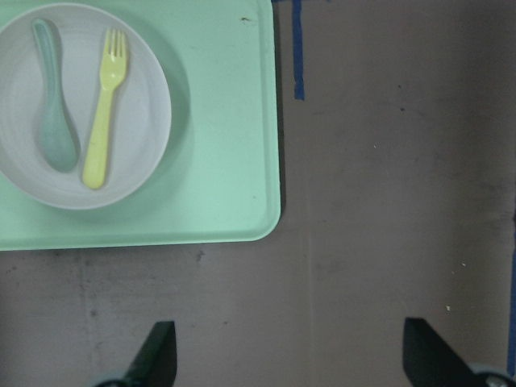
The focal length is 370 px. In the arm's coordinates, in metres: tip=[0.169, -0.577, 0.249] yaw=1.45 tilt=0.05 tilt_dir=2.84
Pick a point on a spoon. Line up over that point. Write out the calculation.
Spoon: at (58, 143)
Spot straight below the gripper: (270, 234)
Gap right in the image ~ -0.221 m
Gap up in the image ~ 0.103 m
Image right, in the arm's axes = (cos(yaw), sin(yaw)) = (cos(1.45), sin(1.45)) = (0.121, 0.993)
Image up, in the arm's axes = (-sin(yaw), cos(yaw)) = (-0.993, 0.121)
Move = gap right * image right + gap up * image up = -0.221 * (0.121, 0.993) + 0.103 * (-0.993, 0.121) = (-0.129, -0.207) m
New position = tip + move = (0.169, -0.577) + (-0.129, -0.207) = (0.040, -0.784) m
Distance to move = sqrt((-0.129)**2 + (-0.207)**2) = 0.244 m
Lined up already (within 0.02 m)? 0.244 >= 0.02, so no
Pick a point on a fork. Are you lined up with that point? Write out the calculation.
Fork: at (114, 64)
Spot straight below the gripper: (270, 234)
Gap right in the image ~ -0.155 m
Gap up in the image ~ 0.179 m
Image right, in the arm's axes = (cos(yaw), sin(yaw)) = (cos(1.45), sin(1.45)) = (0.121, 0.993)
Image up, in the arm's axes = (-sin(yaw), cos(yaw)) = (-0.993, 0.121)
Move = gap right * image right + gap up * image up = -0.155 * (0.121, 0.993) + 0.179 * (-0.993, 0.121) = (-0.197, -0.132) m
New position = tip + move = (0.169, -0.577) + (-0.197, -0.132) = (-0.028, -0.709) m
Distance to move = sqrt((-0.197)**2 + (-0.132)**2) = 0.237 m
Lined up (within 0.02 m)? 0.237 >= 0.02, so no
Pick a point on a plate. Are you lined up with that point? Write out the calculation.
Plate: at (142, 109)
Spot straight below the gripper: (270, 234)
Gap right in the image ~ -0.131 m
Gap up in the image ~ 0.136 m
Image right, in the arm's axes = (cos(yaw), sin(yaw)) = (cos(1.45), sin(1.45)) = (0.121, 0.993)
Image up, in the arm's axes = (-sin(yaw), cos(yaw)) = (-0.993, 0.121)
Move = gap right * image right + gap up * image up = -0.131 * (0.121, 0.993) + 0.136 * (-0.993, 0.121) = (-0.151, -0.114) m
New position = tip + move = (0.169, -0.577) + (-0.151, -0.114) = (0.018, -0.691) m
Distance to move = sqrt((-0.151)**2 + (-0.114)**2) = 0.189 m
Lined up (within 0.02 m)? 0.189 >= 0.02, so no
